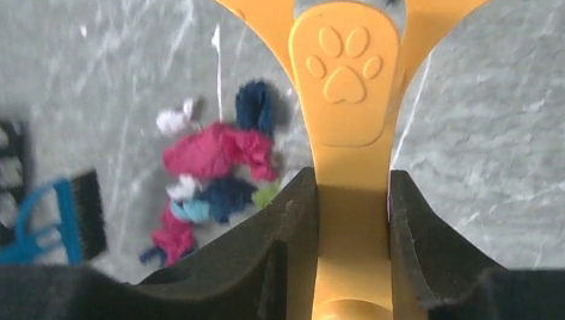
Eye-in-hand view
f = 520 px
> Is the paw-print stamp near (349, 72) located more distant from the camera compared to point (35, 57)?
no
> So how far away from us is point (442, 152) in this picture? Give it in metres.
roughly 0.425 m
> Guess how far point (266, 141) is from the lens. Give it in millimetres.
roughly 500 mm
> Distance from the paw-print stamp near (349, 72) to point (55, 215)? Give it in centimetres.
roughly 63.2 cm
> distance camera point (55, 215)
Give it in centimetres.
roughly 67.0 cm
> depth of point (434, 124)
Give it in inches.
roughly 16.7 in
